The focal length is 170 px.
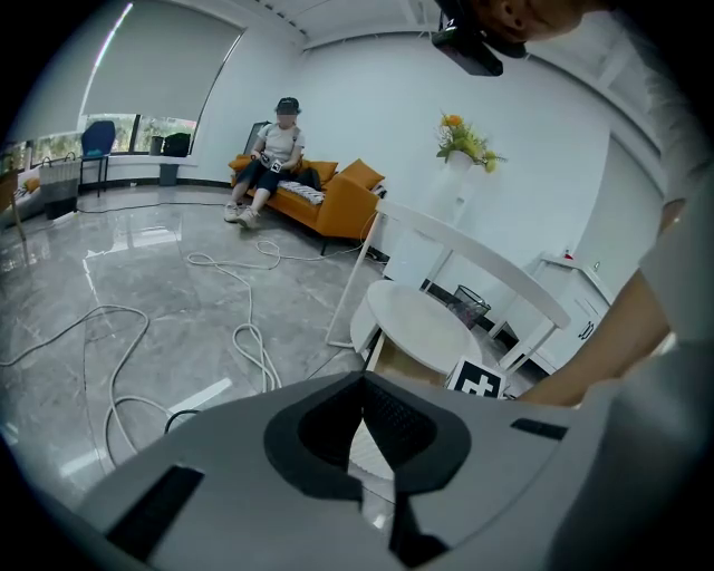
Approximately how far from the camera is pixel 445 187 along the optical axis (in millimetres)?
406

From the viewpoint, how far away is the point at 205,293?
0.46 m

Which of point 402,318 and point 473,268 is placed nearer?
point 402,318

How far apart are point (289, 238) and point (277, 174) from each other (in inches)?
20.25

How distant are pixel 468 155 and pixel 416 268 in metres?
0.83

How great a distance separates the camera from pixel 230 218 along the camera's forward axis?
1.01 meters

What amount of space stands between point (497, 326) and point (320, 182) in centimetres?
203.6

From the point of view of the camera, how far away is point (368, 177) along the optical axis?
131.4cm

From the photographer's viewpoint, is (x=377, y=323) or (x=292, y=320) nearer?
(x=377, y=323)

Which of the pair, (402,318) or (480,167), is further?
(480,167)

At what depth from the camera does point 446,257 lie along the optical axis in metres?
1.29

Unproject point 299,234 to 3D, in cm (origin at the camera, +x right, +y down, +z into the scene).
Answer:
(-51.1, -43.8, 135.0)

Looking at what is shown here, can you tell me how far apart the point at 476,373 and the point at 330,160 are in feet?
6.89

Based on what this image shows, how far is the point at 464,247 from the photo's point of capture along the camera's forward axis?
197 mm

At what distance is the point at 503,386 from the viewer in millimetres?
144

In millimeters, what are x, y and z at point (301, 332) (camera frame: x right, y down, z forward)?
(-191, 153, 527)

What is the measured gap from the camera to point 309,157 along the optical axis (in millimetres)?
1693
